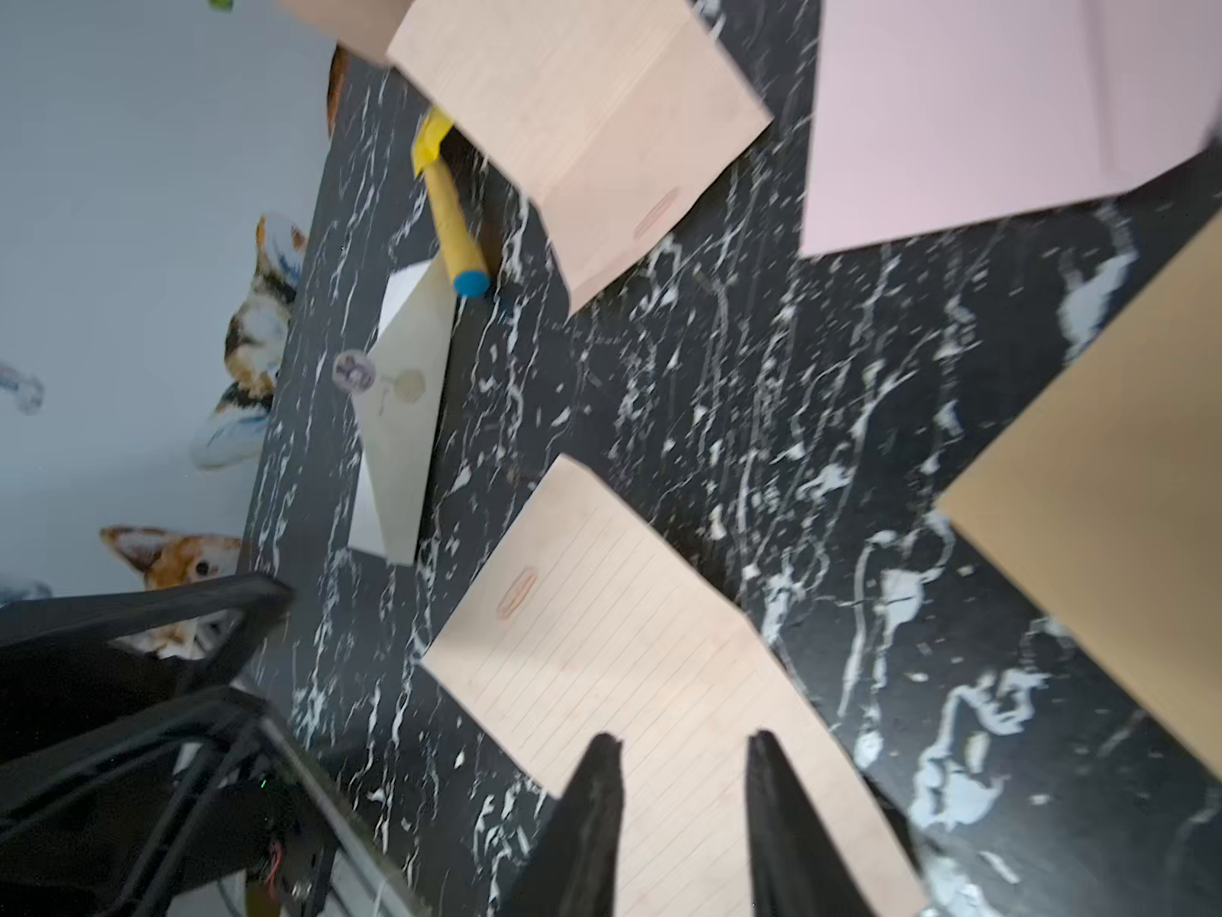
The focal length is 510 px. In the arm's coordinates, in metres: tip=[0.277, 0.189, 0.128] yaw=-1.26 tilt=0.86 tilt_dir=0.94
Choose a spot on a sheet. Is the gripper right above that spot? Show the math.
Sheet: pixel (586, 641)
Going straight down, the gripper lands at: (867, 667)
Offset right in the picture ≈ -0.138 m
Offset up in the picture ≈ -0.001 m
Picture right, in the arm's axes = (cos(yaw), sin(yaw)) = (cos(-1.26), sin(-1.26)) = (0.306, -0.952)
Picture up, in the arm's axes = (-sin(yaw), cos(yaw)) = (0.952, 0.306)
Move = offset right × picture right + offset up × picture up = -0.138 × (0.306, -0.952) + (-0.001) × (0.952, 0.306) = (-0.043, 0.131) m
Target = tip + move = (0.277, 0.189) + (-0.043, 0.131) = (0.234, 0.320) m
Length of the move = √((-0.043)² + 0.131²) = 0.138 m
Lined up (within 0.02 m)? 0.138 ≥ 0.02, so no
